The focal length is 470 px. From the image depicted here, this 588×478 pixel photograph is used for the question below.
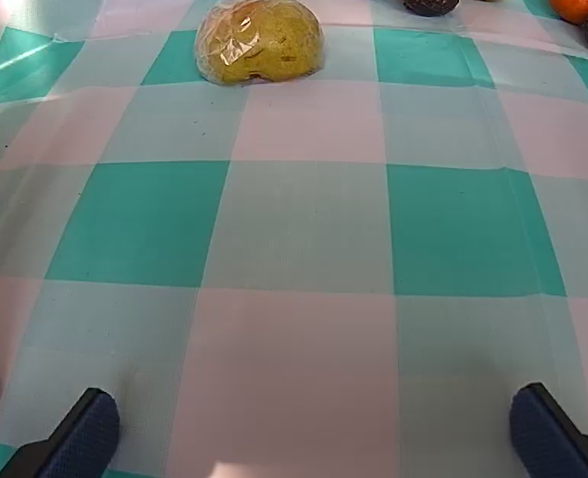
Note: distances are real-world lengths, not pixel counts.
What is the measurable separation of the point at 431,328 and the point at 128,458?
89mm

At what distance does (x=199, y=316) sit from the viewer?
132 mm

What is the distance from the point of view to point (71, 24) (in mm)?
248

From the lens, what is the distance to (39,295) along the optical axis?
5.49 inches

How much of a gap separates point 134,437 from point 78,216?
0.09 metres

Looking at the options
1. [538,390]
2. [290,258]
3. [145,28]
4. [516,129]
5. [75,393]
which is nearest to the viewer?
[538,390]

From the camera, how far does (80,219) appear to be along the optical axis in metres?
0.16

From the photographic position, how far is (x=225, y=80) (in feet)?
0.66

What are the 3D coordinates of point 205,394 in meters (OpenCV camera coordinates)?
(-0.023, 0.040, 0.117)

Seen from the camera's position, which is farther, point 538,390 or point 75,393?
point 75,393

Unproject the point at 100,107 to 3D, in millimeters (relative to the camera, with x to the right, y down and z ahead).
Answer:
(-92, -63, 205)

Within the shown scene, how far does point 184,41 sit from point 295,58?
80mm

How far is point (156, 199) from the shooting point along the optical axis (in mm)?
163

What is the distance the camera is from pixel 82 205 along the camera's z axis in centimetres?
16.4

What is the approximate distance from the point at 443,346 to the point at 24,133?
20.5 centimetres

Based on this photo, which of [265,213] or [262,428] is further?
[265,213]

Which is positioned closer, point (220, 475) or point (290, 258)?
point (220, 475)

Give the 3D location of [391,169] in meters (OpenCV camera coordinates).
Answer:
(0.035, -0.025, 0.168)

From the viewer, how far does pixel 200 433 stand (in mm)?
111

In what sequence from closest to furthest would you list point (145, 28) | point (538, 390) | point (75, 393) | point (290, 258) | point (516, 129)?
point (538, 390)
point (75, 393)
point (290, 258)
point (516, 129)
point (145, 28)

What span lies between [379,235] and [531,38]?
7.50 inches

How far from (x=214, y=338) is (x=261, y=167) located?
0.228 feet

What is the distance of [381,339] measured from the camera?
0.411 feet
